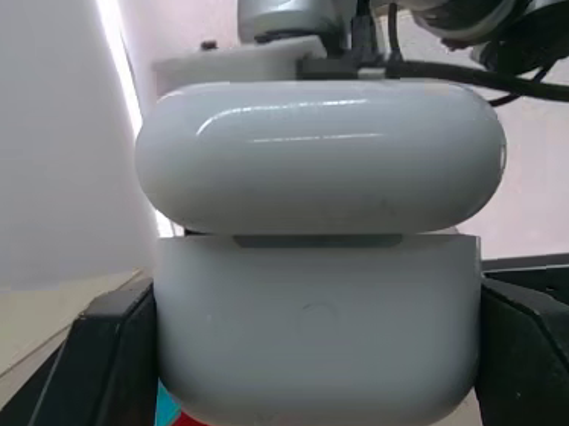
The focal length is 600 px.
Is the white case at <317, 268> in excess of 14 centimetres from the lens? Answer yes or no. no
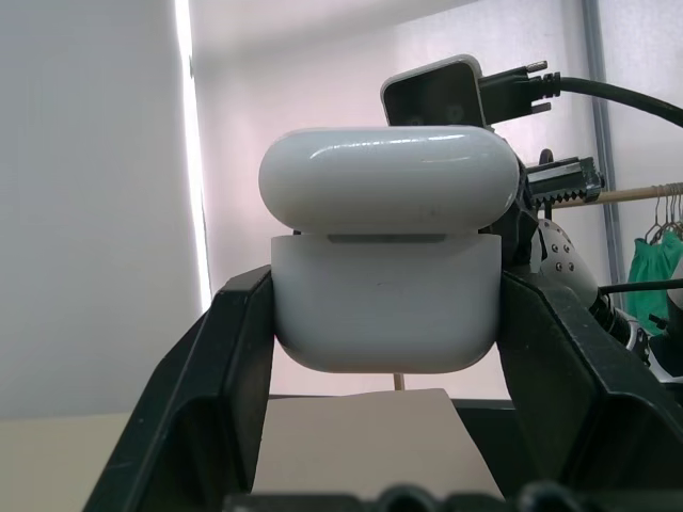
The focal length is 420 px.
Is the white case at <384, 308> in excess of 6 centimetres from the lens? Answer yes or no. yes
